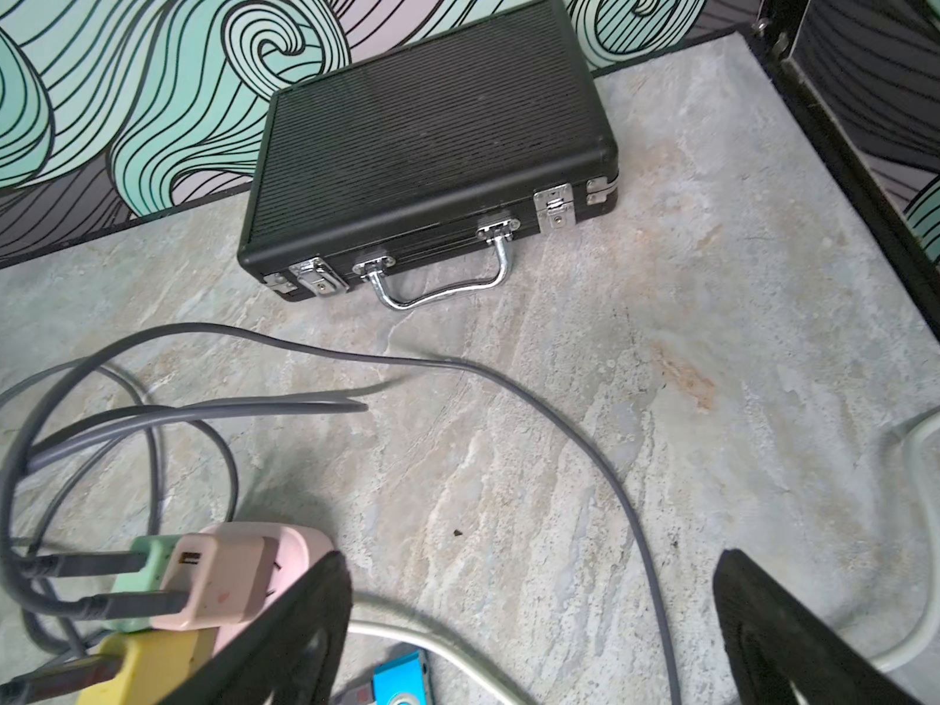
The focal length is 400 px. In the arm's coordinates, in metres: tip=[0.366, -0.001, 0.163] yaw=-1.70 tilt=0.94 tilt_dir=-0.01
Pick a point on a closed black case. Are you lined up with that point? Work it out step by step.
Closed black case: at (431, 141)
Going straight down, the gripper lands at: (571, 566)
Gap right in the picture ~ -0.094 m
Gap up in the picture ~ 0.283 m
Picture right, in the arm's axes = (cos(yaw), sin(yaw)) = (cos(-1.70), sin(-1.70)) = (-0.129, -0.992)
Picture up, in the arm's axes = (-sin(yaw), cos(yaw)) = (0.992, -0.129)
Move = gap right * picture right + gap up * picture up = -0.094 * (-0.129, -0.992) + 0.283 * (0.992, -0.129) = (0.293, 0.057) m
Goal = tip + move = (0.366, -0.001) + (0.293, 0.057) = (0.659, 0.056) m
Length of the move = sqrt(0.293**2 + 0.057**2) = 0.298 m
Lined up (within 0.02 m)? 0.298 >= 0.02, so no
